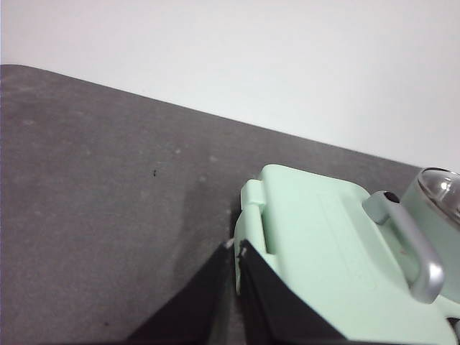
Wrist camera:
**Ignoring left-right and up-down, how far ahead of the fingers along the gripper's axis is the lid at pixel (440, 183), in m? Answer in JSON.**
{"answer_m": 0.309}

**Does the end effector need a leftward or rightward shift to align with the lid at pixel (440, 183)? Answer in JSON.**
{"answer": "right"}

